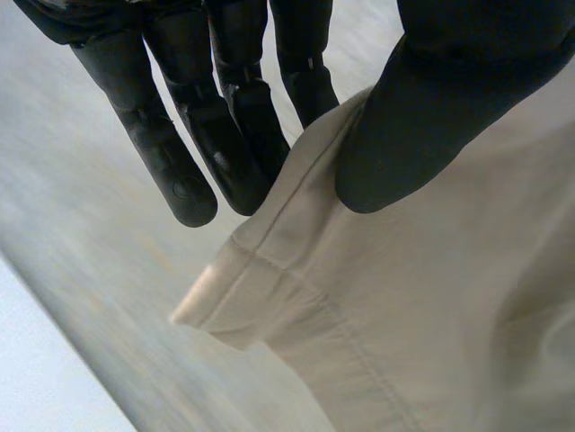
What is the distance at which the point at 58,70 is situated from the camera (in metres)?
0.785

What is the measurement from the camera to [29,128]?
0.769 meters

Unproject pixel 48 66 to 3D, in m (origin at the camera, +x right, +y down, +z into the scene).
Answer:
(-0.543, -0.346, 0.792)

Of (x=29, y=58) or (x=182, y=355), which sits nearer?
(x=182, y=355)

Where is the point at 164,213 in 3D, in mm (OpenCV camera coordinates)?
(-235, -10, 671)

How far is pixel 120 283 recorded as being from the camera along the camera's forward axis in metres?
0.657

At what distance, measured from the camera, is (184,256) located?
0.644 m

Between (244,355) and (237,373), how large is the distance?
3.0 centimetres

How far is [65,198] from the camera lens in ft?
2.338

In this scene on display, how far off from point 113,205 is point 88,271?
0.134 m

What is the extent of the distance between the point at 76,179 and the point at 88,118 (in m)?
0.137

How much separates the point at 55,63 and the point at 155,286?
57.4 cm

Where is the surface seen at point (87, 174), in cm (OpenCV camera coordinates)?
(-41.5, -9.3, 72.4)

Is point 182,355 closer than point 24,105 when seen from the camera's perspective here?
Yes

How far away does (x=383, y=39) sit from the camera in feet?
2.247

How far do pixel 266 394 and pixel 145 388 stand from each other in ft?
0.707

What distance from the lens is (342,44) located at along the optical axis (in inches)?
27.27

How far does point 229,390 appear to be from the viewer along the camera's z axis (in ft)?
1.935

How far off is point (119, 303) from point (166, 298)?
0.310 feet

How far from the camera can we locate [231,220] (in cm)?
64.9
